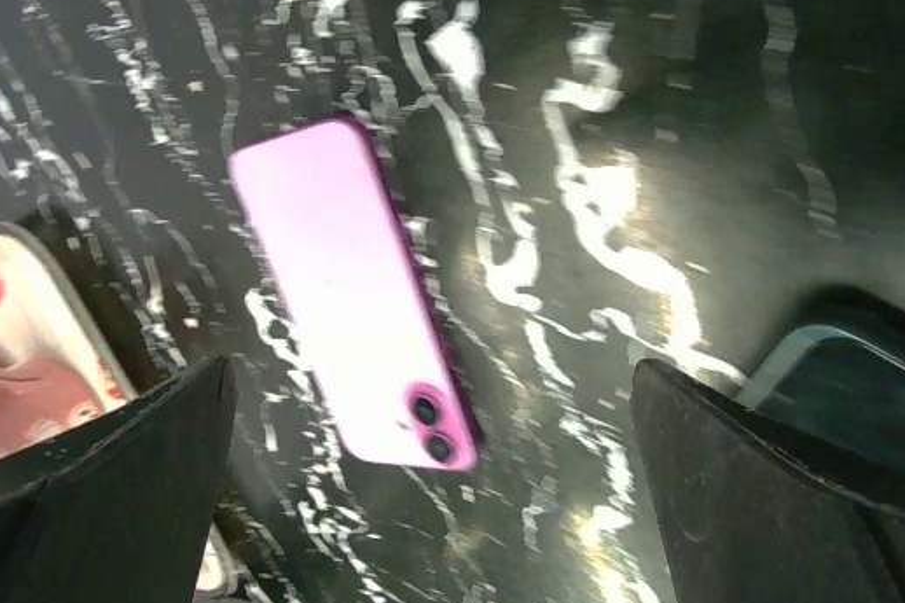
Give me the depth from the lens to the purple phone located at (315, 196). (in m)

0.253 m.

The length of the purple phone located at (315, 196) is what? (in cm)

14.3 cm.

